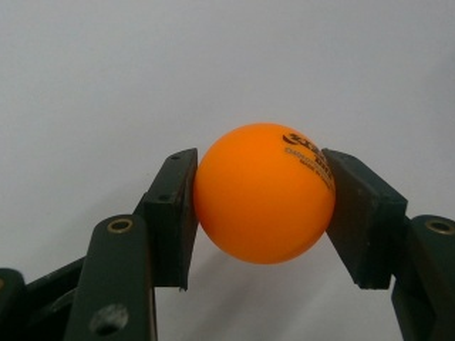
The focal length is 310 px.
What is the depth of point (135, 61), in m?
0.203
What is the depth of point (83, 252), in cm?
13.5
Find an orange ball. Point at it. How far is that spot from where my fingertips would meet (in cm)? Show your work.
Where the fingertips would meet: at (255, 176), depth ≈ 11.2 cm
Orange ball: at (263, 181), depth ≈ 8.0 cm
Forward = object depth - fingertip depth = 8.0 - 11.2 = -3.2 cm
Right of the fingertips ≈ -0.1 cm
Down from the fingertips ≈ 0.1 cm
Distance = sqrt(forward^2 + right^2 + down^2) = sqrt((-3.2)^2 + (-0.1)^2 + 0.1^2) = 3.2 cm
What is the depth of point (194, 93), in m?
0.190
